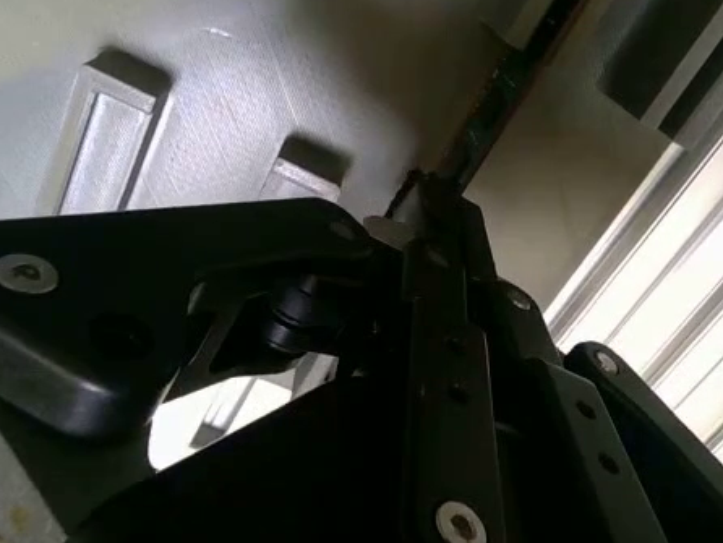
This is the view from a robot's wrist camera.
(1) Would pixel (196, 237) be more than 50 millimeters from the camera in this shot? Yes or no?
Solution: yes
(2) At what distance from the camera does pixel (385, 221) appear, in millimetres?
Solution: 132 millimeters
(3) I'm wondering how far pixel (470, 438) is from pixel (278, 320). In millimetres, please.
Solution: 41 millimeters
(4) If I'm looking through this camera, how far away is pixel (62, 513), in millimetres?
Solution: 63 millimeters
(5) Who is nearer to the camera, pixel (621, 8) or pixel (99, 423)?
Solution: pixel (99, 423)
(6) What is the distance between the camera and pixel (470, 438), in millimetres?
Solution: 75 millimeters
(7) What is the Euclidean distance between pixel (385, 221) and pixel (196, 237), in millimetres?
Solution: 48 millimeters
